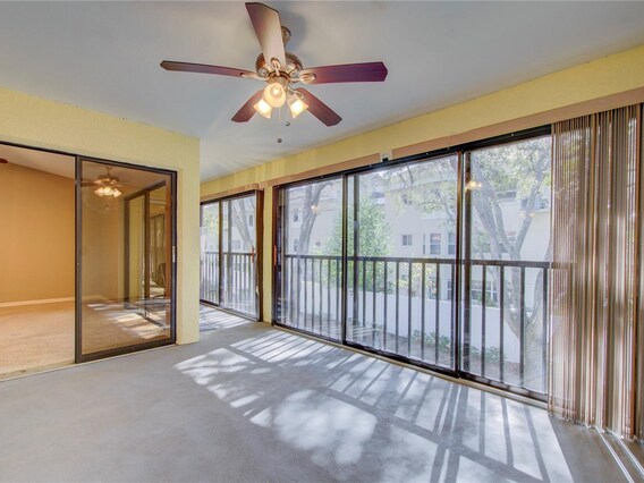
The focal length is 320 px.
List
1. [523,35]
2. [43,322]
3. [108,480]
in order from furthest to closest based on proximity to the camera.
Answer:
[43,322] → [523,35] → [108,480]

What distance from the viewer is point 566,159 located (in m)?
2.38

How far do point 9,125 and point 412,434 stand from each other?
410 centimetres

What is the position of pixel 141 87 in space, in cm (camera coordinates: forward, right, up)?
(271, -155, 131)

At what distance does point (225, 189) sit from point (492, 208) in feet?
15.1

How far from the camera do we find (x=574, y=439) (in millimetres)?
2077

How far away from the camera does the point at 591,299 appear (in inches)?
88.7

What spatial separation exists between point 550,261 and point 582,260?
0.20 metres

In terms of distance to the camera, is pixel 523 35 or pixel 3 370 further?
pixel 3 370

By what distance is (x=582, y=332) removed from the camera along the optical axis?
90.0 inches

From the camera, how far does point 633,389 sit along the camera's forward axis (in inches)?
81.9

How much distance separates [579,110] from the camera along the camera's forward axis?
2.31 meters

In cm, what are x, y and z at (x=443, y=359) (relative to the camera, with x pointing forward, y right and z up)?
(318, 120, -117)

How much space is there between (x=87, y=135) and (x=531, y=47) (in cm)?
390

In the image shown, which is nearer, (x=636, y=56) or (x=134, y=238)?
(x=636, y=56)

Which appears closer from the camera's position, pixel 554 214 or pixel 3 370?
pixel 554 214

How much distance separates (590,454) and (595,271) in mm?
1143

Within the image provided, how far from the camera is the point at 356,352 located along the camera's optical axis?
147 inches

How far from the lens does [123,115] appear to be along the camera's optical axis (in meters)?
3.30

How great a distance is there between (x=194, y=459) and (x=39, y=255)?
702 cm

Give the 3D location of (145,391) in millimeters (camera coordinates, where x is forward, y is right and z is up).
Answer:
(2633, -1466, -1248)

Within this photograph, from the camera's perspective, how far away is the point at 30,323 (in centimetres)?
481

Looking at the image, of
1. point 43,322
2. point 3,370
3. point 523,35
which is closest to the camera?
point 523,35
